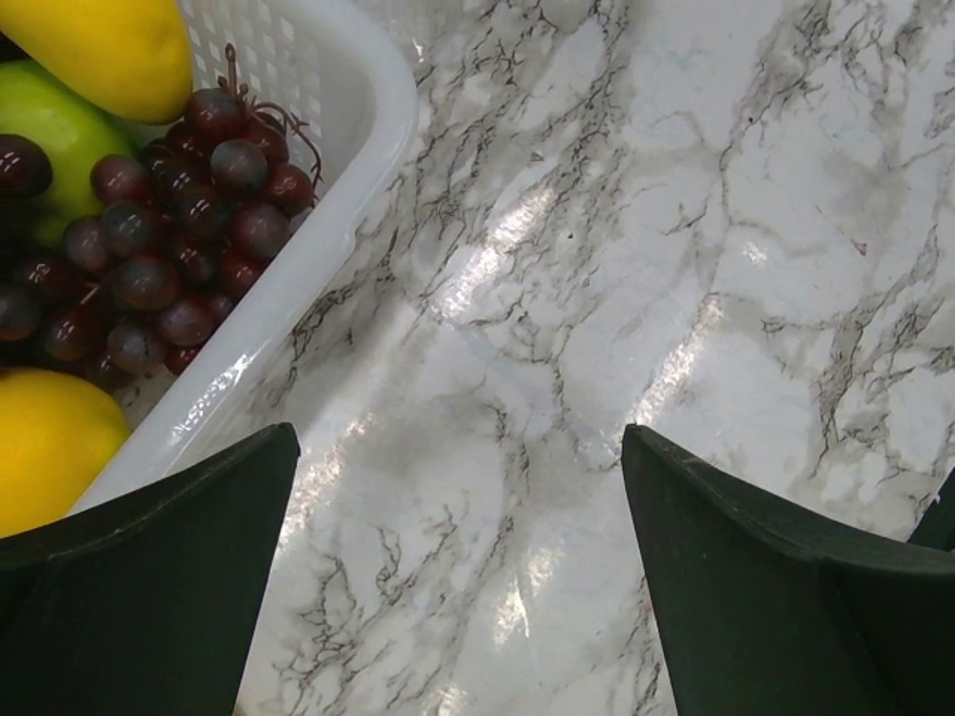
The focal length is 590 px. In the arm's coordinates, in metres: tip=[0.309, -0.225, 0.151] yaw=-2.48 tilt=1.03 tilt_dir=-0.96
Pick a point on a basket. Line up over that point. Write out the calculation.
Basket: pixel (314, 55)
Spot straight below the gripper: (442, 446)
Error right in the image ≈ -0.049 m
Error up in the image ≈ 0.134 m
Image right, in the arm's axes = (cos(yaw), sin(yaw)) = (cos(-2.48), sin(-2.48)) = (-0.789, -0.614)
Image up, in the arm's axes = (-sin(yaw), cos(yaw)) = (0.614, -0.789)
Move = error right * image right + error up * image up = -0.049 * (-0.789, -0.614) + 0.134 * (0.614, -0.789) = (0.121, -0.076) m
Goal = tip + move = (0.309, -0.225) + (0.121, -0.076) = (0.430, -0.301) m
Distance to move = sqrt(0.121^2 + (-0.076)^2) = 0.143 m
Lined up already (within 0.02 m)? 0.143 >= 0.02, so no
